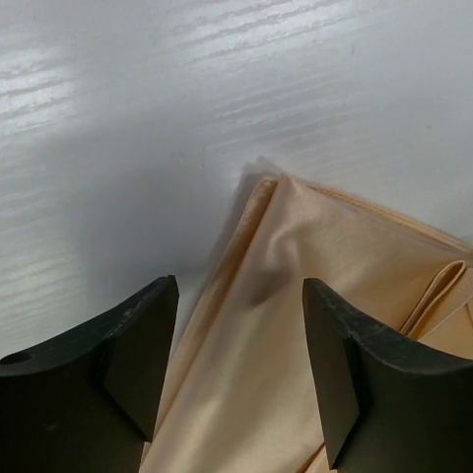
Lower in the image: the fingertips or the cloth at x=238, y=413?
In the image, the cloth at x=238, y=413 appears lower than the fingertips.

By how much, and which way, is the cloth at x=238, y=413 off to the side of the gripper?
Around 0.002 m left.

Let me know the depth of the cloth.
Depth: 0.200 m.

